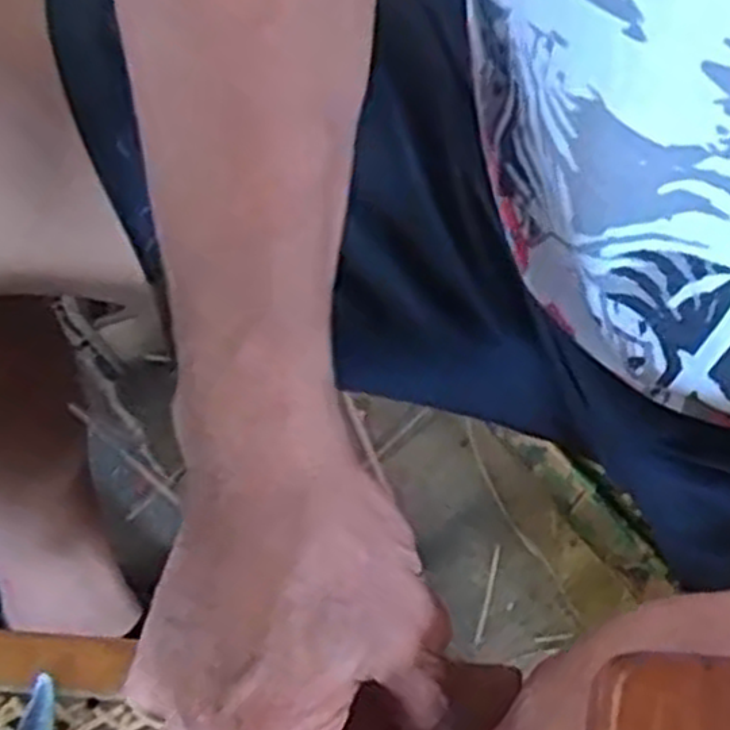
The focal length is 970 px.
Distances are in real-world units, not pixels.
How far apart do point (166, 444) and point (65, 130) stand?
0.510m

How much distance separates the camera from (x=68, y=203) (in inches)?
18.37

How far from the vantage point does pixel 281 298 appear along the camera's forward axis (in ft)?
0.956

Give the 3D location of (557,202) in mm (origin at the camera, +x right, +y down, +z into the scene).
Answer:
(62, -52, 316)

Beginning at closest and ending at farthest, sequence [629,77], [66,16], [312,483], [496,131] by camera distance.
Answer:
[629,77] < [312,483] < [496,131] < [66,16]

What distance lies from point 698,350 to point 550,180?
0.072 meters

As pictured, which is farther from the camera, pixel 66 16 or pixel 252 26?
pixel 66 16

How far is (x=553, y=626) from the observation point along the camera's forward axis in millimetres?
811

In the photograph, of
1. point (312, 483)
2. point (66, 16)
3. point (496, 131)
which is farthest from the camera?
point (66, 16)

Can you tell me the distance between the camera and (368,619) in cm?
28.4

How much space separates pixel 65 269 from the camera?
49.2 centimetres

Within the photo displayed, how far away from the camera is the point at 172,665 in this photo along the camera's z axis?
307 millimetres

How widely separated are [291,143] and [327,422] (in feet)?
0.268

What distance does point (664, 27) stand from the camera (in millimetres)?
235

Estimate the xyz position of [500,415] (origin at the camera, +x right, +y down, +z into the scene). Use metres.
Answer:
(0.069, 0.026, 0.492)

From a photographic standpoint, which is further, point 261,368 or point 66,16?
point 66,16

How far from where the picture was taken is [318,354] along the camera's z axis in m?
0.296

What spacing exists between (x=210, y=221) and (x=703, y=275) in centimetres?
14.8

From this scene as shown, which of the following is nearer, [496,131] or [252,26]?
[252,26]

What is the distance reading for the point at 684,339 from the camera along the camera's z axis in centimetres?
30.8

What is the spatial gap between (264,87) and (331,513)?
0.406 feet

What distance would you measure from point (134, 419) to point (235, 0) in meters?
0.686

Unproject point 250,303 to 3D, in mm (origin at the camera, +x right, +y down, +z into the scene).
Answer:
(-31, -16, 288)
